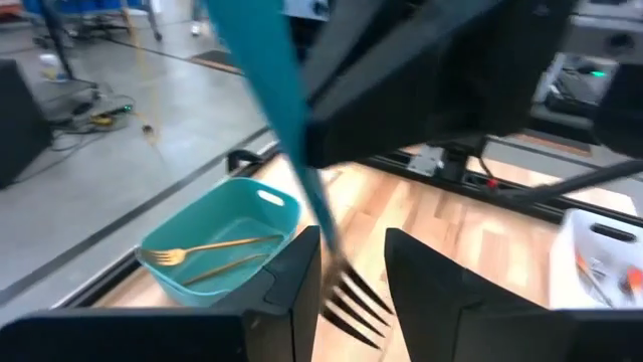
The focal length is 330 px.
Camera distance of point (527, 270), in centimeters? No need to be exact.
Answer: 51 centimeters.
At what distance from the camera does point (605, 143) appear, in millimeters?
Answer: 104 millimeters.
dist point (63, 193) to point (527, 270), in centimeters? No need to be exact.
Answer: 244 centimeters.
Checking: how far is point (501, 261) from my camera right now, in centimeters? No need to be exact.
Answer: 52 centimeters.
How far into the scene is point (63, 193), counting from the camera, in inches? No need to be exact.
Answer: 79 inches.
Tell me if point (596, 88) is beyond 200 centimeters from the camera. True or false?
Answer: False.
